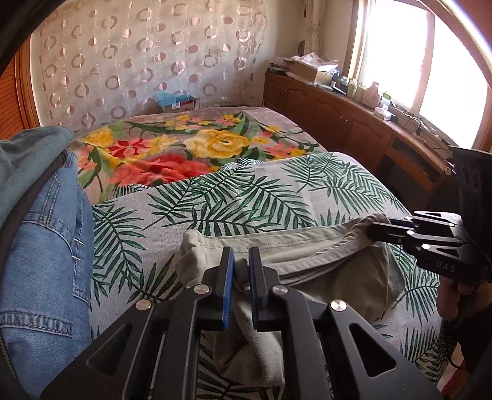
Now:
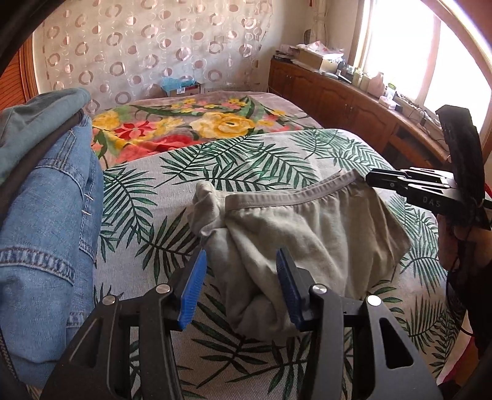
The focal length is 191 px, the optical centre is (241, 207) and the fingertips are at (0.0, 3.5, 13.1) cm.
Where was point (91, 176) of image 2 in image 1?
[79, 218]
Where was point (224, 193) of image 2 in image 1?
[212, 239]
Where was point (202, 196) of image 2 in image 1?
[188, 249]
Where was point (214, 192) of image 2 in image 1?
[201, 240]
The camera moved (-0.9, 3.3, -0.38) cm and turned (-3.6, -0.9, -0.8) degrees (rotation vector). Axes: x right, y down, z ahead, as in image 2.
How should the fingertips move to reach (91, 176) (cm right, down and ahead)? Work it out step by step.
Same point in image 1: (79, 218)
Lens distortion: too large to triangulate
Estimated depth ≈ 15.4 cm
Right of the camera ≈ -15.9 cm
Down from the camera ≈ -3.3 cm
From the fingertips = (right, down, depth) − fingertips = (-15.9, -3.3, 15.4) − (0.0, 3.5, 13.1) = (-15.9, -6.8, 2.3) cm
Between the fingers? no
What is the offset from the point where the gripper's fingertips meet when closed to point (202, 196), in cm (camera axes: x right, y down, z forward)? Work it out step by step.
Same point in image 1: (188, 249)
Lens distortion: small
With the camera's turn undone = (188, 249) rotated by (3.6, 0.9, 0.8) degrees = (191, 236)
Shift in y = 236 − 196 = 40 px
Pixels from centre = 236 − 207 = 29 px
Depth = (focal length × move down − pixels from centre × move ahead) / shift = (191 × 3.3 − 29 × (-0.38)) / 40 = (630.3 − (-11.02)) / 40 = 641.32 / 40 = 16.0 cm
Right of the camera = (x − centre x) × depth / focal length = (202 − 241) × 16.0 / 191 = -3.3 cm
Down from the camera = (y − centre y) × depth / focal length = (196 − 207) × 16.0 / 191 = -0.9 cm
From the fingertips = (right, down, depth) − fingertips = (-3.3, -0.9, 16.0) − (0.0, 3.5, 13.1) = (-3.3, -4.4, 2.9) cm
Between the fingers? no
